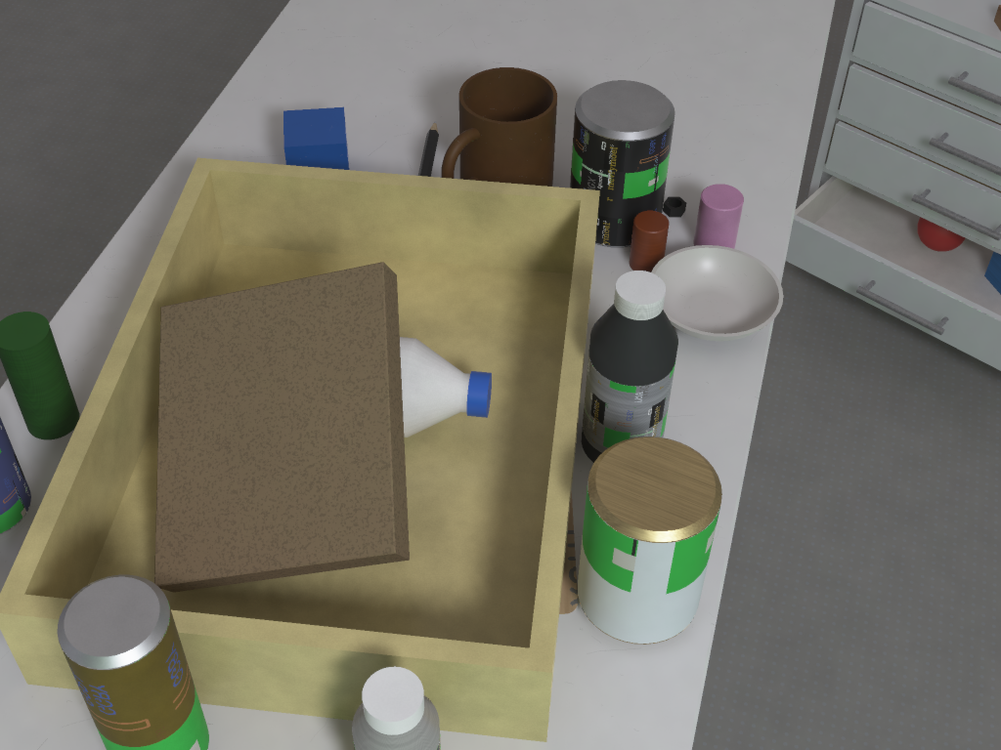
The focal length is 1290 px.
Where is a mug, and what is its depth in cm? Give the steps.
Location: (501, 141)
Edge pixels: (460, 121), (554, 128)
Size in the image = √((554 − 460)² + (128 − 121)²) = 94 px
Real size ≈ 7.4 cm
Depth = focal length × real size / size in the image = 1290 × 7.4 / 94 = 101.6 cm
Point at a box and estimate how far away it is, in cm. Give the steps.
Location: (281, 432)
Edge pixels: (269, 285), (282, 576)
Size in the image = √((282 − 269)² + (576 − 285)²) = 291 px
Real size ≈ 18.2 cm
Depth = focal length × real size / size in the image = 1290 × 18.2 / 291 = 80.7 cm
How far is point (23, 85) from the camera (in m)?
2.67
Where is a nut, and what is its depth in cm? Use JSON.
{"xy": [674, 207], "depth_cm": 103.2}
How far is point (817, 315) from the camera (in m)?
2.23
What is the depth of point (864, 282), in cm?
205.0
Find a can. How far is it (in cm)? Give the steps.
Location: (132, 666)
Edge pixels: (79, 687), (184, 654)
Size in the image = √((184 − 79)² + (687 − 654)²) = 110 px
Real size ≈ 5.1 cm
Depth = focal length × real size / size in the image = 1290 × 5.1 / 110 = 59.8 cm
